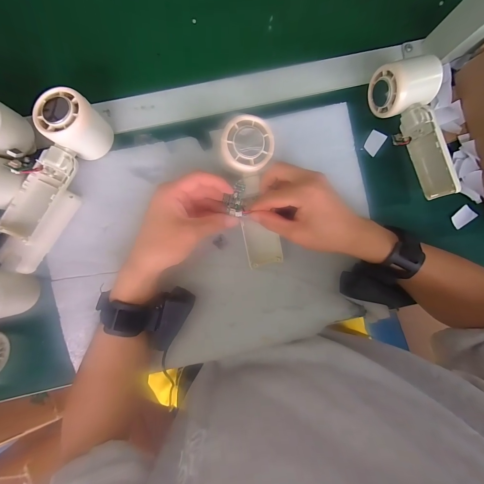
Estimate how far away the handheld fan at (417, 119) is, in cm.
28.7
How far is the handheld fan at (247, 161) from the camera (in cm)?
27.0
